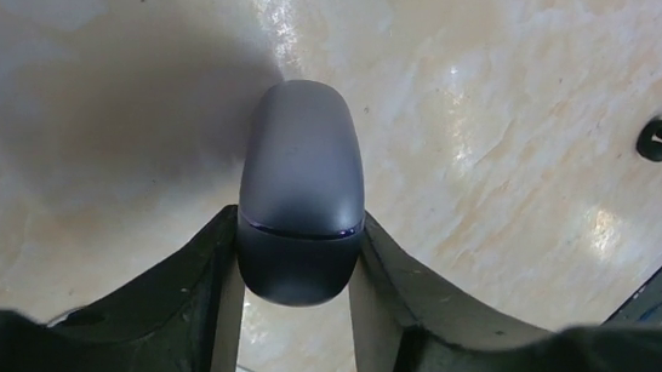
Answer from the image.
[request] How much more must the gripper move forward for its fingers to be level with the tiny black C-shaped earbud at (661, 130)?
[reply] 13.6 cm
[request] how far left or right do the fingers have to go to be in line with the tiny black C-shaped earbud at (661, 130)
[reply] right: 22.5 cm
